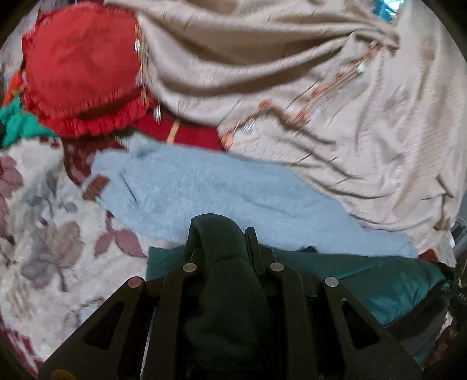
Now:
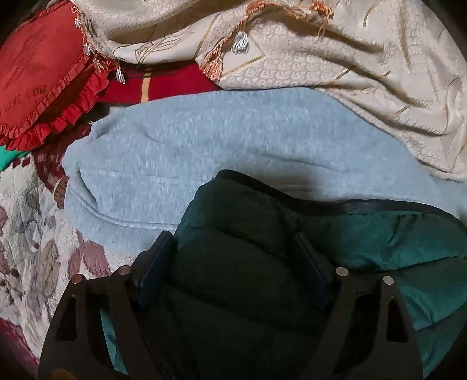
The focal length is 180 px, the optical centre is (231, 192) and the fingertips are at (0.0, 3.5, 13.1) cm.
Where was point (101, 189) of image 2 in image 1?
[146, 195]
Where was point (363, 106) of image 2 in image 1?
[313, 178]
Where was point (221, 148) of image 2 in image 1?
[225, 190]
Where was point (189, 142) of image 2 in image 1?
[207, 182]
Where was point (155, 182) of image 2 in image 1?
[184, 201]
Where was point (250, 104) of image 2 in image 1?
[244, 168]
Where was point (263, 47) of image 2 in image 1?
[261, 132]
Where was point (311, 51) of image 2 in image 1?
[289, 140]
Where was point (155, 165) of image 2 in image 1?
[185, 190]
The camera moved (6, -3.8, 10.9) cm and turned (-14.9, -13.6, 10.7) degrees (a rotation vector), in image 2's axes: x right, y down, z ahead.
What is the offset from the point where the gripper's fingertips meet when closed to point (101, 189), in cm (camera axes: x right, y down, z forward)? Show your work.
Same point in image 1: (146, 195)
Lens distortion: too large to triangulate
Depth ≈ 14.0 cm
Right of the camera ≈ -12.5 cm
Down from the camera ≈ -0.3 cm
From the fingertips = (right, down, depth) - fingertips = (-12.5, -0.3, 14.0) - (0.0, 3.5, 13.1) = (-12.5, -3.8, 0.9) cm
Between the fingers? no
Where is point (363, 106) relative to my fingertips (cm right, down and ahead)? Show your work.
Same point in image 1: (313, 178)
Lens distortion: too large to triangulate
Depth ≈ 15.2 cm
Right of the camera ≈ 15.7 cm
Down from the camera ≈ -10.1 cm
From the fingertips = (right, down, depth) - fingertips = (15.7, -10.1, 15.2) - (0.0, 3.5, 13.1) = (15.7, -13.6, 2.1) cm
Between the fingers? no
